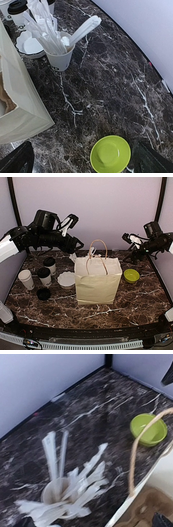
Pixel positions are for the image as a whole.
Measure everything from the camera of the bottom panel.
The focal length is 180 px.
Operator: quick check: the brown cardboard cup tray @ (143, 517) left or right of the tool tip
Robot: right
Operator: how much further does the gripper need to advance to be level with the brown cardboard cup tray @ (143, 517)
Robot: roughly 192 millimeters
